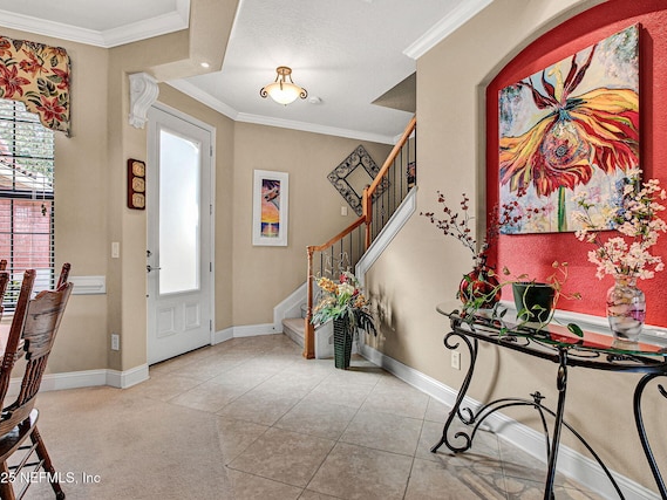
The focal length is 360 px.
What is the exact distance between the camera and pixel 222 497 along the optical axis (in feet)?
5.31

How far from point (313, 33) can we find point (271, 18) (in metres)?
0.32

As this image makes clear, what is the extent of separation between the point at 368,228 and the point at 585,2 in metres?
2.60

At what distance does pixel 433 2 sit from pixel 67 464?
3378 millimetres

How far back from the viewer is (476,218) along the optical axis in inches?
88.4

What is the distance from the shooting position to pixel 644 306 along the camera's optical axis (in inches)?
49.5

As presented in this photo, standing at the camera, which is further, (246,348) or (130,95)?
(246,348)

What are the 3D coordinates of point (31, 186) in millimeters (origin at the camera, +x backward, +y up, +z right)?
(-2815, 478, -2279)

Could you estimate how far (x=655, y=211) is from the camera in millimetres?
1369

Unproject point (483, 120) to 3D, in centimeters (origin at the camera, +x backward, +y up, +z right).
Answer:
(-227, 84, 97)

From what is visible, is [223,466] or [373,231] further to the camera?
[373,231]

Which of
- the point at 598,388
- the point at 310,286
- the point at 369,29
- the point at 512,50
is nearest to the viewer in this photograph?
the point at 598,388

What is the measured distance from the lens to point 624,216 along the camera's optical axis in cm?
143

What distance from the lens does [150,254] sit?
11.1 feet

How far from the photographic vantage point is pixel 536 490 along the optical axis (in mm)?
1600

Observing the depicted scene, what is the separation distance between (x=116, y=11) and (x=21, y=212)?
163cm

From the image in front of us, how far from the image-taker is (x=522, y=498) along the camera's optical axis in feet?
5.10

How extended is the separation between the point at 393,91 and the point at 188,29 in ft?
6.51

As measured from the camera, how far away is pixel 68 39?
284 cm

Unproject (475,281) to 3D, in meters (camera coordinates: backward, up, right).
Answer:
(-1.88, -0.17, 0.76)

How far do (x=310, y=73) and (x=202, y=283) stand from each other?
2.44m

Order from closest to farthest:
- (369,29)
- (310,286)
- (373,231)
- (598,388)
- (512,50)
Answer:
1. (598,388)
2. (512,50)
3. (369,29)
4. (310,286)
5. (373,231)

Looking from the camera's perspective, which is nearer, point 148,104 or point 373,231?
point 148,104
